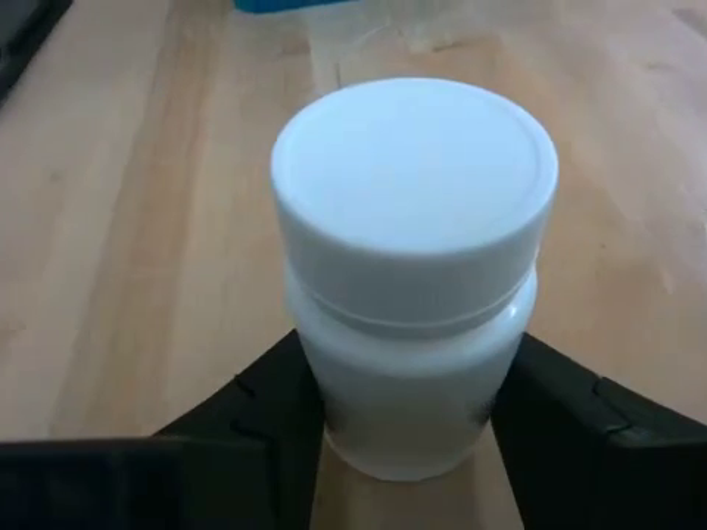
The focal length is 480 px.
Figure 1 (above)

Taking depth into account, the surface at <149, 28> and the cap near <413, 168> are 10.3 inches apart.
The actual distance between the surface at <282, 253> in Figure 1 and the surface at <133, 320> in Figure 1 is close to 1.8 inches.
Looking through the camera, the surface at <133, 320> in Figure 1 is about 5.4 inches away.
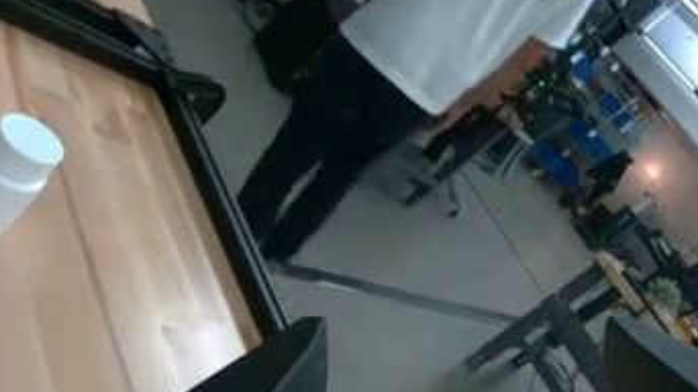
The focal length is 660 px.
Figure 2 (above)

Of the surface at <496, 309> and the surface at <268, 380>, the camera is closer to the surface at <268, 380>.
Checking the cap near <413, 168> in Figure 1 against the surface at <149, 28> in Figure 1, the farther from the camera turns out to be the surface at <149, 28> in Figure 1.
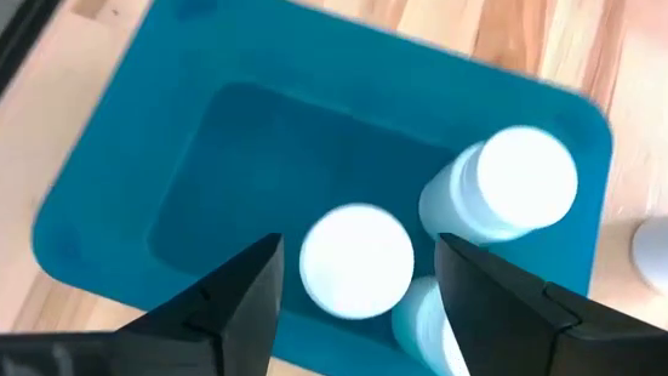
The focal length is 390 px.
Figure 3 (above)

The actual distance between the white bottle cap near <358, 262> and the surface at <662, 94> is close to 8.8 inches.
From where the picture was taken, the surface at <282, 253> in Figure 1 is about 5.8 inches away.
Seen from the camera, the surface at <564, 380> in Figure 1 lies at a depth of 2.8 inches.
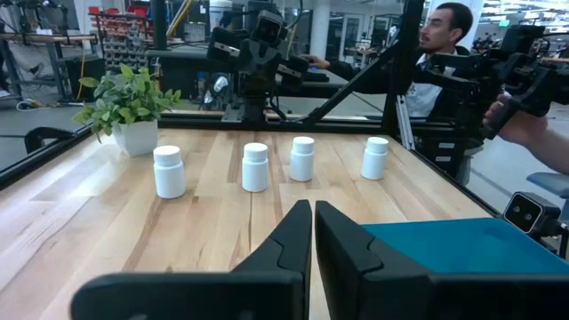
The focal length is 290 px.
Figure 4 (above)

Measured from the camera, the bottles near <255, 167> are 18.5 inches away.
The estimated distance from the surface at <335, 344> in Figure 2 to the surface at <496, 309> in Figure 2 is 66.0 inches.
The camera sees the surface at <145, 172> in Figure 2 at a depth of 22.4 inches.
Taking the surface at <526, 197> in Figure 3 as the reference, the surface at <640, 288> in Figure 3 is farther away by 2.6 inches.
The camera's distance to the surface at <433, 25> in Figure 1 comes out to 9.3 inches.
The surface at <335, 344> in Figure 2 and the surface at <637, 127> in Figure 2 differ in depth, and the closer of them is the surface at <335, 344> in Figure 2.
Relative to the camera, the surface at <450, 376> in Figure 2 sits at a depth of 113.3 inches.
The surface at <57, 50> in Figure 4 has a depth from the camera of 129.1 inches.
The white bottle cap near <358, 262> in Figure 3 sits 5.0 inches from the camera.
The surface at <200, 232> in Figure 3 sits 7.8 inches from the camera.
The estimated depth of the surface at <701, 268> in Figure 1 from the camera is 5.1 inches.
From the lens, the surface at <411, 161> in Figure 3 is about 8.3 inches away.
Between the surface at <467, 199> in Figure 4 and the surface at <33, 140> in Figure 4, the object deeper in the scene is the surface at <33, 140> in Figure 4.
